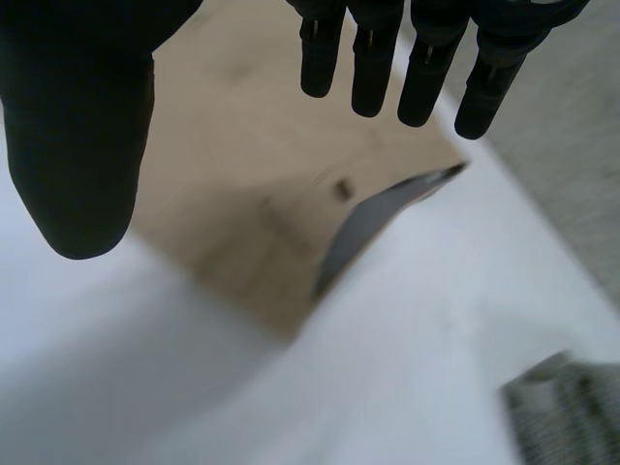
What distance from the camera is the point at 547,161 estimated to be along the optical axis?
0.574 metres

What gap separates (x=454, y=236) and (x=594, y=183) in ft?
0.987

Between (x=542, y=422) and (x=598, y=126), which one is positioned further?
(x=598, y=126)

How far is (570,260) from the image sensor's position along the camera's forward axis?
57.1 centimetres

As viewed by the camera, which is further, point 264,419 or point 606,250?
point 606,250

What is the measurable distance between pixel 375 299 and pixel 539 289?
0.279 m

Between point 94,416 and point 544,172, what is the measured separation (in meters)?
0.642

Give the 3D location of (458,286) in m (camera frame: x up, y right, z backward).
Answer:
(-0.054, 0.144, -0.362)

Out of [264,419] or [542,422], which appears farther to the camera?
[542,422]

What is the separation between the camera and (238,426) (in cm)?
19.4

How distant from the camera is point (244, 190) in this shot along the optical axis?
27.4 centimetres

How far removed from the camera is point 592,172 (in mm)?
542

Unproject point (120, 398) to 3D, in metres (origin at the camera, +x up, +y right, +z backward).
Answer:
(-0.077, -0.085, -0.172)

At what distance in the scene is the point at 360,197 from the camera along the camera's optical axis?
1.121 ft

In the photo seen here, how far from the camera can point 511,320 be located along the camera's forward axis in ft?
1.260

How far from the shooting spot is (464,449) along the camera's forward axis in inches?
10.48

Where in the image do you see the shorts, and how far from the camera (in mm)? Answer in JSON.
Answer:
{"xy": [252, 174], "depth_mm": 286}

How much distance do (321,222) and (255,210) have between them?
2.25 inches
